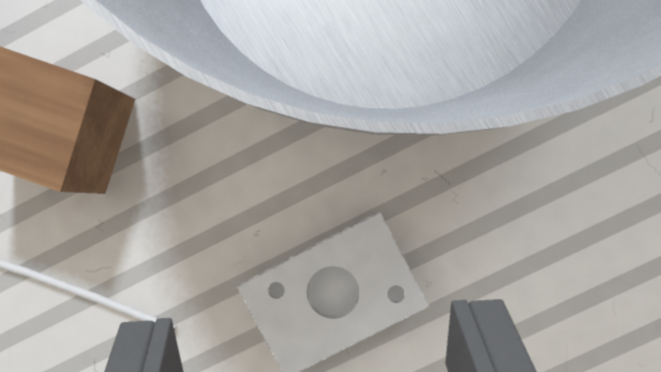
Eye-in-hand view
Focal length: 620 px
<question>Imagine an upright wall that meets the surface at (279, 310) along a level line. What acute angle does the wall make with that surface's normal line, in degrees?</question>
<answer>Roughly 0°.</answer>
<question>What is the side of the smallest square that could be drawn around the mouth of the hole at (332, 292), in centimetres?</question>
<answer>Roughly 2.3 centimetres.</answer>
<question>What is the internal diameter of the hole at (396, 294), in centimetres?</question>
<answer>Roughly 0.8 centimetres.</answer>
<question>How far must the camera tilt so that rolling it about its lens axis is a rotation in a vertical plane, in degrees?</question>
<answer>Roughly 88°.</answer>
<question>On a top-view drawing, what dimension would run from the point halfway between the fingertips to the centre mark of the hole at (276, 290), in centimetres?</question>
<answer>Roughly 3.0 centimetres.</answer>
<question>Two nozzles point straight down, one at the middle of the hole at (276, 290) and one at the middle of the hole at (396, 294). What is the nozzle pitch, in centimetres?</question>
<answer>Roughly 5.1 centimetres.</answer>
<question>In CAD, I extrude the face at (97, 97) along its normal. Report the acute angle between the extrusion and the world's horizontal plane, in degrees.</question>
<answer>Roughly 0°.</answer>
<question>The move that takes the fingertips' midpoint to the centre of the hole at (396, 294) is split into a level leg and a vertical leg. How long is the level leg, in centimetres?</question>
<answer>Roughly 3.1 centimetres.</answer>
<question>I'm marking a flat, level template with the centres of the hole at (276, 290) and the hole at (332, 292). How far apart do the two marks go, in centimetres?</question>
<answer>Roughly 2.5 centimetres.</answer>
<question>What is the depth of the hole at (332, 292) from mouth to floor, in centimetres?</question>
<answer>Roughly 0.8 centimetres.</answer>
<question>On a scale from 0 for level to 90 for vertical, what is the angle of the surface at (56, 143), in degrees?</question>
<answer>Roughly 0°.</answer>
